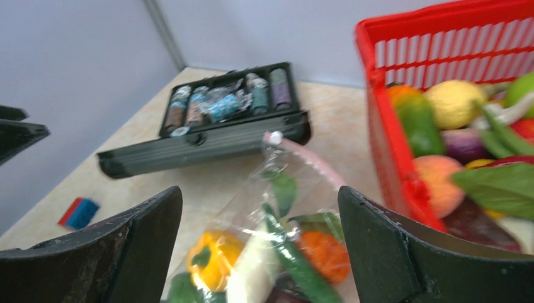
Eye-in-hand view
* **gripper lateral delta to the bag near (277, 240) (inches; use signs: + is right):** 0.7
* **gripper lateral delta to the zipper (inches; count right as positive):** 3.0
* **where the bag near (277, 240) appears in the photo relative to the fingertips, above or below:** below
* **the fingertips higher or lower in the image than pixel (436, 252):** higher
